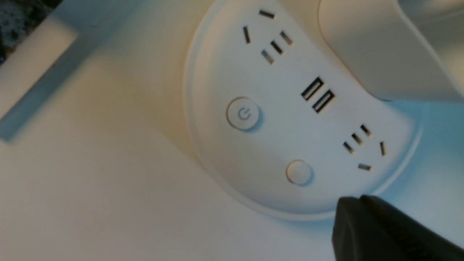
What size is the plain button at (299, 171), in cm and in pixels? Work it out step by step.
Actual span: about 1.2 cm
Edge pixels: (293, 183), (305, 162)
Apparent span = sqrt((305 - 293)^2 + (183 - 162)^2) = 24 px
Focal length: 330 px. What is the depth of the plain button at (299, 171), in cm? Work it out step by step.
Distance from the camera = focal length * actual span / apparent span = 330 * 1.2 / 24 = 16.5 cm
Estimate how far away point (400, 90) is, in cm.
14.3
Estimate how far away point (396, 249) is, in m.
0.084
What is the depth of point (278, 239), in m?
0.201
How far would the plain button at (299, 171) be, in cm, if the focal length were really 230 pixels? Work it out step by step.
Distance from the camera = focal length * actual span / apparent span = 230 * 1.2 / 24 = 11.5 cm
